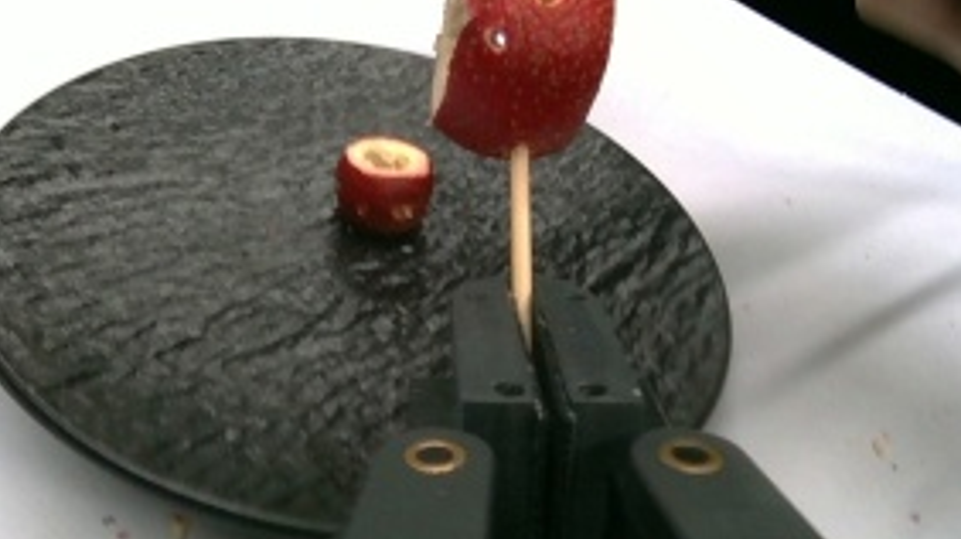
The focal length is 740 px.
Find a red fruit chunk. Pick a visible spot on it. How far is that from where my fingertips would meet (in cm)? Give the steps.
Where the fingertips would meet: pixel (510, 339), depth: about 11.2 cm
Red fruit chunk: pixel (526, 39), depth: about 9.5 cm
Ahead = object depth - fingertip depth = 9.5 - 11.2 = -1.7 cm
Right of the fingertips: about 0.0 cm
Down from the fingertips: about -4.0 cm
Distance = sqrt(ahead^2 + right^2 + down^2) = sqrt((-1.7)^2 + 0.0^2 + (-4.0)^2) = 4.3 cm
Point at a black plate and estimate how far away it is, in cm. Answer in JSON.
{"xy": [209, 332], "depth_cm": 17.6}
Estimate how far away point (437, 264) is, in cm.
21.9
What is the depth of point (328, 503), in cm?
14.1
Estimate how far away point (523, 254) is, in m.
0.106
